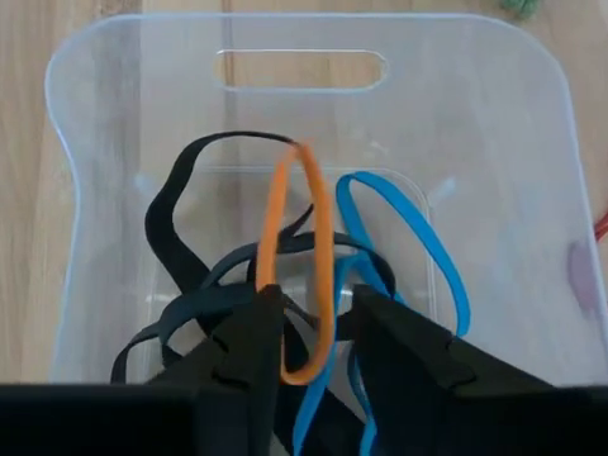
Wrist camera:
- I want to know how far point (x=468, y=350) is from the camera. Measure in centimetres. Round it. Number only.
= 7
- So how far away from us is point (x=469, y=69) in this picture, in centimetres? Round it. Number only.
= 21
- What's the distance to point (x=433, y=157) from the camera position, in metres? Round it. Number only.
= 0.19
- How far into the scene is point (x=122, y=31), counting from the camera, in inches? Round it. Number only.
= 8
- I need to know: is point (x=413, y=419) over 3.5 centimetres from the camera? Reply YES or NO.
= YES.
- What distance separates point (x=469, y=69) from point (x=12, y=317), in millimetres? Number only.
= 237
